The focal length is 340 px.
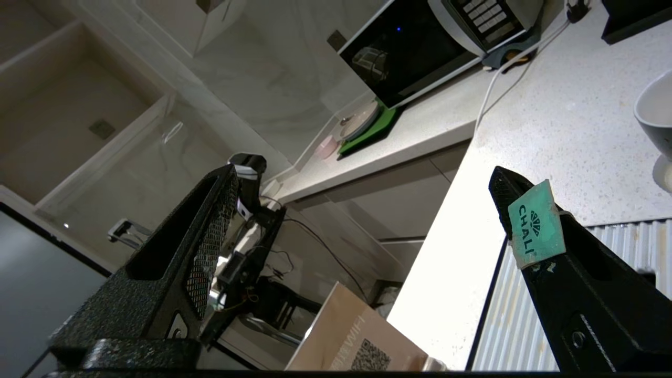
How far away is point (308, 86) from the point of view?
1.838m

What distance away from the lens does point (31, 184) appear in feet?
5.443

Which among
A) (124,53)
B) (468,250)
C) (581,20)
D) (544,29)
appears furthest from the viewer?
(124,53)

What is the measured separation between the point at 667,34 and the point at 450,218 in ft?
1.285

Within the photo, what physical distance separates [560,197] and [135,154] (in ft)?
6.938

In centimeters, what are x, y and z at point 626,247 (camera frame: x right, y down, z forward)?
(14.8, 2.7, 17.0)

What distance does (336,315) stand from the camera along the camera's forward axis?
0.345 metres

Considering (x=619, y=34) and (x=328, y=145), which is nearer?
(x=619, y=34)

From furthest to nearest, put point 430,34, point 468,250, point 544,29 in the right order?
point 430,34, point 544,29, point 468,250

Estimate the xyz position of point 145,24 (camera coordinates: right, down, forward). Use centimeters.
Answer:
(-83.3, -74.5, 149.6)

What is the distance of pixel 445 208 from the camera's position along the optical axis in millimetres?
578

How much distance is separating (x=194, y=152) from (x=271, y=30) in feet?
2.977

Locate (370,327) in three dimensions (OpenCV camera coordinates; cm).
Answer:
(3.9, 14.3, 36.4)

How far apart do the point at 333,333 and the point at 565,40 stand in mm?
707

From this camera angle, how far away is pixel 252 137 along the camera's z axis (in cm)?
174.7

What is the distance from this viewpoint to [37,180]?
5.484 feet

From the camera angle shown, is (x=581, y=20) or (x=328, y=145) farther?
(x=328, y=145)

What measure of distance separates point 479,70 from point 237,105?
1151 millimetres

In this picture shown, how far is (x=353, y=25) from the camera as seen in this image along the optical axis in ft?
4.569

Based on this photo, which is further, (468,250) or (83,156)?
(83,156)

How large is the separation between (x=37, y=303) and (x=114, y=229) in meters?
0.348

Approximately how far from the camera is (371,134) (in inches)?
45.26

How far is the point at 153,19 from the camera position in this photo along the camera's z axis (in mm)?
1508
